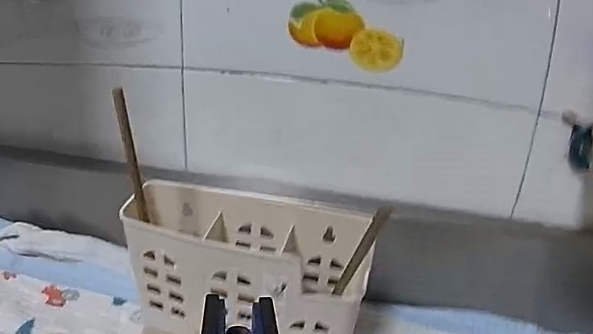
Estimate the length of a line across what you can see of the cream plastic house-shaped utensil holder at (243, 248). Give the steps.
True size: about 18.9 cm
Edge pixels: (128, 249), (362, 296)
Apparent size = sqrt((362 - 128)^2 + (296 - 249)^2) = 239 px
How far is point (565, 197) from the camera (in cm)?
40.0
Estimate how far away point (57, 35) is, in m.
0.480
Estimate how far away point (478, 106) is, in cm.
39.2
